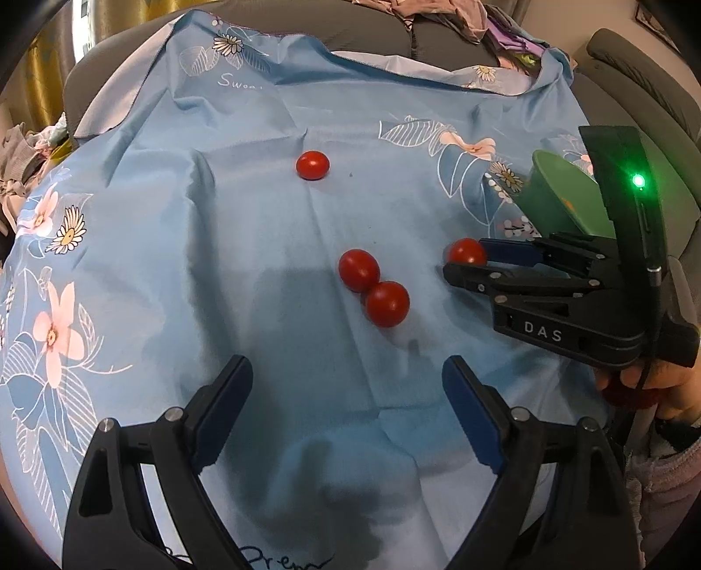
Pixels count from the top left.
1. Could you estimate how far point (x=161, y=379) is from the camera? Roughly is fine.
12 centimetres.
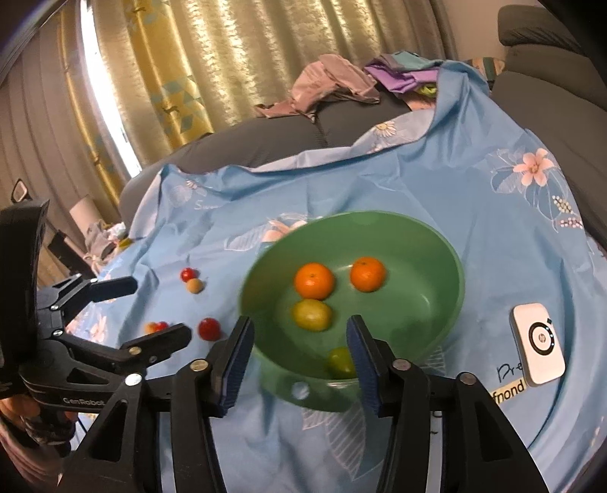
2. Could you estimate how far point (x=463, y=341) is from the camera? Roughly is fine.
18 centimetres.
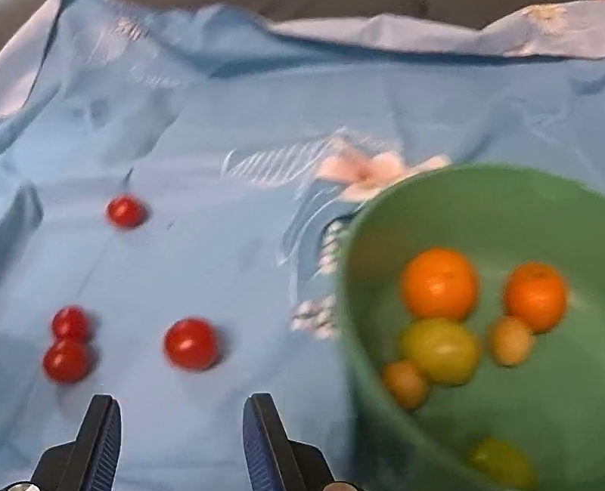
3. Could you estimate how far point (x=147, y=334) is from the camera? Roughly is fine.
28 centimetres.
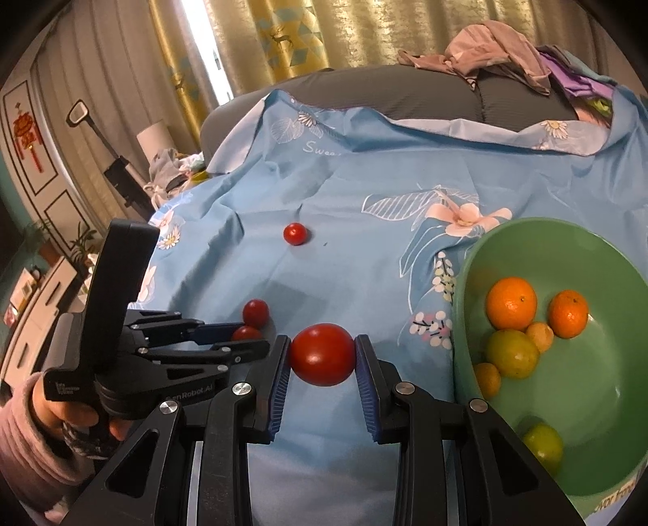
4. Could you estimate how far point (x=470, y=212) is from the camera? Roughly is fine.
26 centimetres.
